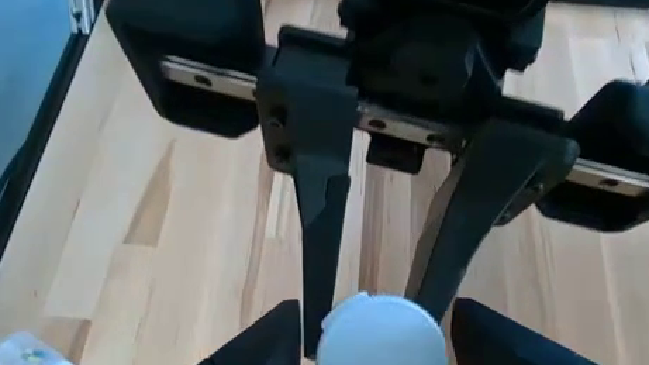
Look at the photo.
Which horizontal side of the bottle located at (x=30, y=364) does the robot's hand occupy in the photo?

Right.

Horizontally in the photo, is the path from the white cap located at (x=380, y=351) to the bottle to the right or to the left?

Left.

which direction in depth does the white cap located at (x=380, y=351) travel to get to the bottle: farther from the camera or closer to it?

Farther.

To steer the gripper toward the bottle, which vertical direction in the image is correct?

Down.

